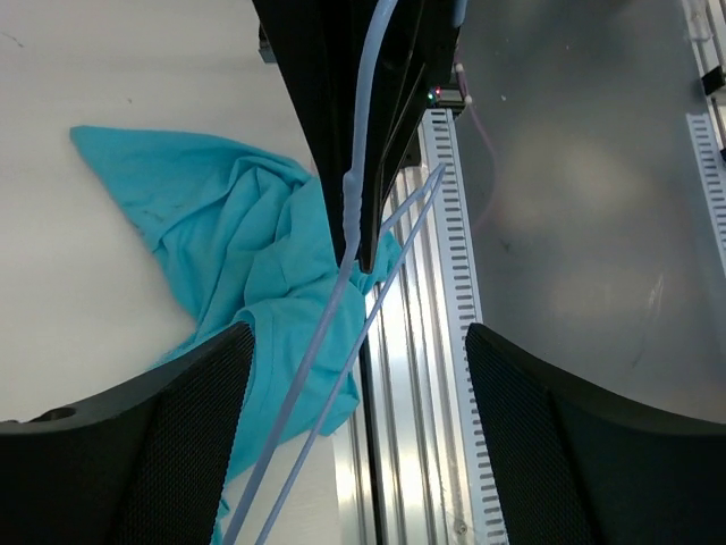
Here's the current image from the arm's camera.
1. Give the depth of the point at (405, 119) relative to the camera. Measure in mm.
Roughly 177 millimetres.
2. Estimate, in the real 3D scene, the distance from the point at (499, 444) to the point at (242, 51). Measure in mm.
Roughly 512 millimetres.
3. Which is closer to where the photo was taken from, the point at (491, 516) or the point at (499, 444)?
The point at (499, 444).
4. Report the point-to-point distance between the point at (550, 377) and the point at (442, 323). Measure in mm.
Roughly 380 millimetres.
5. Need depth of the point at (242, 51) from the camera. Measure in mm.
Roughly 494 millimetres.
6. Q: distance between the point at (102, 428) and the point at (405, 119) in mm?
Roughly 152 millimetres.
